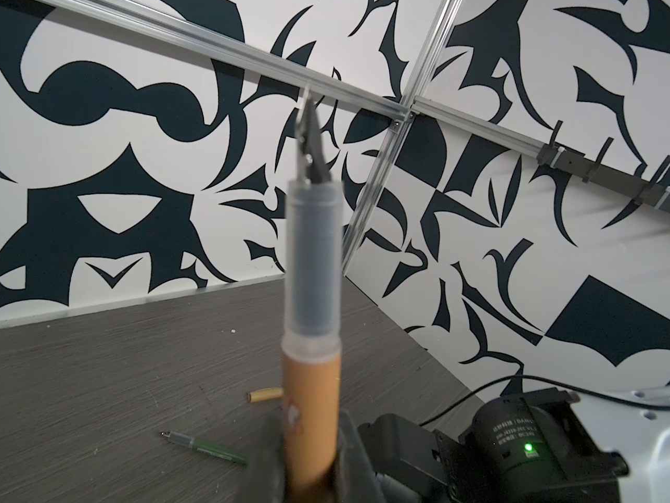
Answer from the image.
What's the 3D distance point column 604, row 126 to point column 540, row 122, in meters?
~0.098 meters
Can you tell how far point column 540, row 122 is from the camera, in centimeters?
~69.8 centimeters
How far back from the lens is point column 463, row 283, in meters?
~0.813 meters
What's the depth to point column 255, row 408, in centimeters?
~50.3 centimeters
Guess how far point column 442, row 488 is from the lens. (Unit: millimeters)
~243 millimeters
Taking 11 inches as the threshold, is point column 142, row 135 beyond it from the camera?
yes
